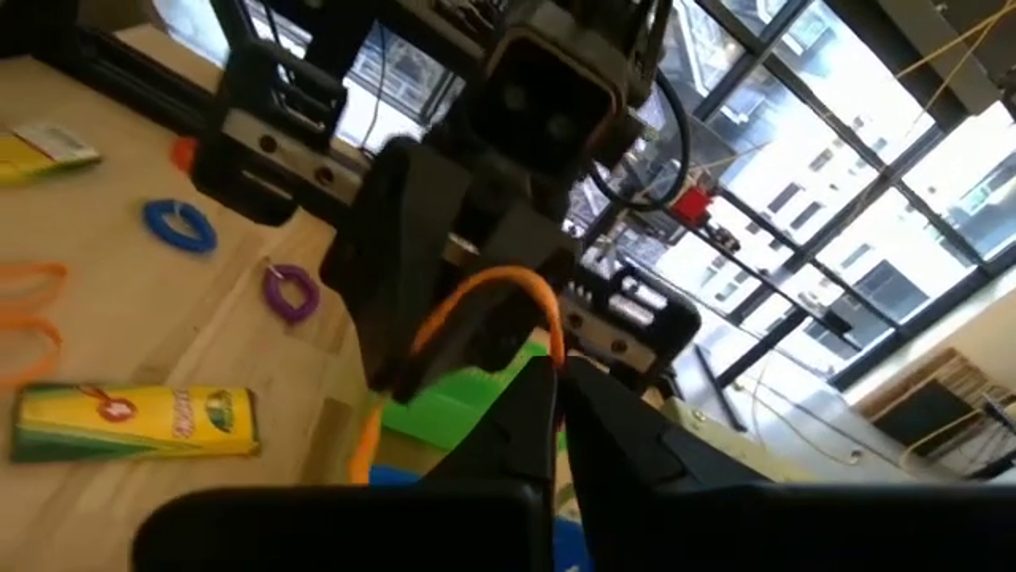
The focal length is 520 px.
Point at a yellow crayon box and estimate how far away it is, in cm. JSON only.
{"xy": [80, 421], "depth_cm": 23.7}
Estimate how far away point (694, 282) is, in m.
3.68
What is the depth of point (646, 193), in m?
2.25
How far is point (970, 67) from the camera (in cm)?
317.7
